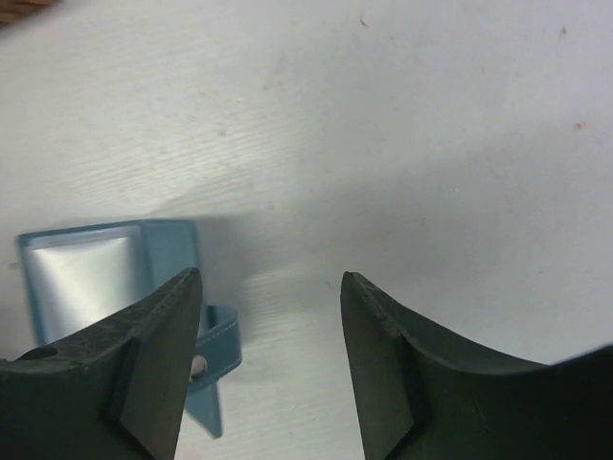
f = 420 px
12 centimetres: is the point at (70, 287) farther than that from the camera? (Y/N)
Y

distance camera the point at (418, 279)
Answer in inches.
10.1 inches.

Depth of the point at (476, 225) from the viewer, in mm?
253 millimetres.

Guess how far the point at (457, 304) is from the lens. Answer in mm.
Somewhere near 258 millimetres.

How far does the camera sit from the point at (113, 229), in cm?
Roughly 24.6 centimetres from the viewpoint.

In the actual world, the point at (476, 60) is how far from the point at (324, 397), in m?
It's about 0.220 metres.

